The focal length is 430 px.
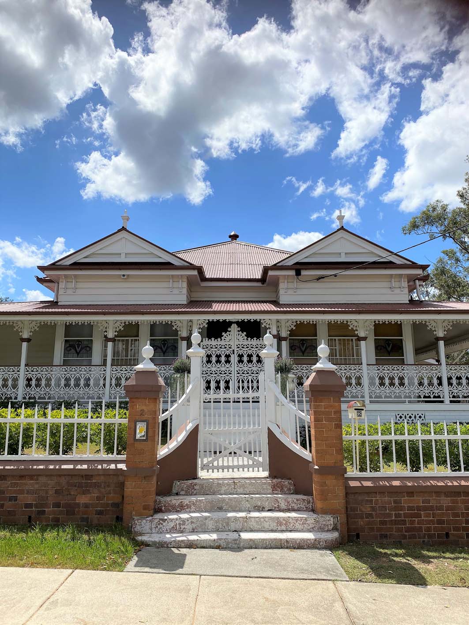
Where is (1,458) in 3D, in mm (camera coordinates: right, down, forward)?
(-2982, 1868, 5535)

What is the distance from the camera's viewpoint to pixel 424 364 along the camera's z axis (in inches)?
561

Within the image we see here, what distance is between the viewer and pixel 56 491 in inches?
208

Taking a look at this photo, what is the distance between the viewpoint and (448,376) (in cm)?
1410

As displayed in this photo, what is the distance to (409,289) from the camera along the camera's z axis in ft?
58.4

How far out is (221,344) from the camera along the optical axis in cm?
1316

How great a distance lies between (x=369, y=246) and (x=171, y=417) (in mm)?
10179

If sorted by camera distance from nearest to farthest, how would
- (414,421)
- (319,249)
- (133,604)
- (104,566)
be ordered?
(133,604) < (104,566) < (414,421) < (319,249)

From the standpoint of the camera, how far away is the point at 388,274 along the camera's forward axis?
15.9 metres

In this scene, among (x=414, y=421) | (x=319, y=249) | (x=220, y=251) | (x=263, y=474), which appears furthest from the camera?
(x=220, y=251)

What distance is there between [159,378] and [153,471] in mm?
1138

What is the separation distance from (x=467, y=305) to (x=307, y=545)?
12618 millimetres

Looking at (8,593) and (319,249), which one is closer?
(8,593)

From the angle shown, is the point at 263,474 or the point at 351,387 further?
the point at 351,387

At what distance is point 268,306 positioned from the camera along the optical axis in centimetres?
1445

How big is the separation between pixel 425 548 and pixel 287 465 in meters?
1.94

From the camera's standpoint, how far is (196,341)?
7465 mm

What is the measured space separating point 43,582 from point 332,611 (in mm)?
2507

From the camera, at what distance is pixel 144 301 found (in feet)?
52.2

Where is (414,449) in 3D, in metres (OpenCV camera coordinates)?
(2.91, 2.22, 6.98)

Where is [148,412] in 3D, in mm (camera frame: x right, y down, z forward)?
(-1079, 1257, 5414)

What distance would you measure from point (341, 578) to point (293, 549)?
827 millimetres

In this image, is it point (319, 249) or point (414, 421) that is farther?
point (319, 249)
